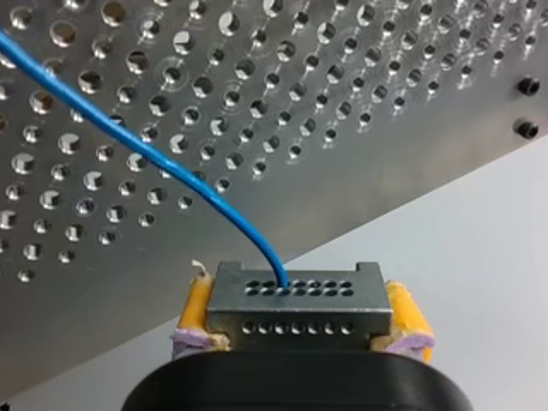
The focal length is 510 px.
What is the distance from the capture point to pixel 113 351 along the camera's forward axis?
0.961ft

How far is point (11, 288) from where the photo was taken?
0.809ft

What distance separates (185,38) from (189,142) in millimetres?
46

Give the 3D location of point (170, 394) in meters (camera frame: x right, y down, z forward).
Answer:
(-0.016, 0.029, 0.078)

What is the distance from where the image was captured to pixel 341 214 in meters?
0.294

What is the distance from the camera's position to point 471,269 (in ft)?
1.223

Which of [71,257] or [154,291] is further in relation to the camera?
[154,291]

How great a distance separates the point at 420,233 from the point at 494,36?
0.124 meters

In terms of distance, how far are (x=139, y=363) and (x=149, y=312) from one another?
1.68 inches

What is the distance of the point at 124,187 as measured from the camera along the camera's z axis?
0.241m

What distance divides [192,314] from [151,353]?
8.02 inches

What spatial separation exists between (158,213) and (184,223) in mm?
15

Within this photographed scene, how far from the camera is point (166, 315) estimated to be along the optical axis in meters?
0.289

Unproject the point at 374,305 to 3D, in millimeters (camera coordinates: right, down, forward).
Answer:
(22, 22, 112)

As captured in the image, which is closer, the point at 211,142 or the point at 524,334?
the point at 211,142

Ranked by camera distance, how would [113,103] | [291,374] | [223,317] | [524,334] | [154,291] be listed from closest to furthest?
[291,374] < [223,317] < [113,103] < [154,291] < [524,334]

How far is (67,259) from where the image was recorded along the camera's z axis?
0.250m

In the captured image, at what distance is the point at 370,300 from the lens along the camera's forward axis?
11.4 centimetres

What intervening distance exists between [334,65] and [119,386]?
0.729 feet

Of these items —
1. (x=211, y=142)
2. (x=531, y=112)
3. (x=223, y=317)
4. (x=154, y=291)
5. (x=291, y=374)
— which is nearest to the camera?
(x=291, y=374)

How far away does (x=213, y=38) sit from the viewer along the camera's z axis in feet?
0.709

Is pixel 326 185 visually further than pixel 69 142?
Yes

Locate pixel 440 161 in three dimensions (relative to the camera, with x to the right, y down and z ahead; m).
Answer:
(0.097, -0.025, 0.298)
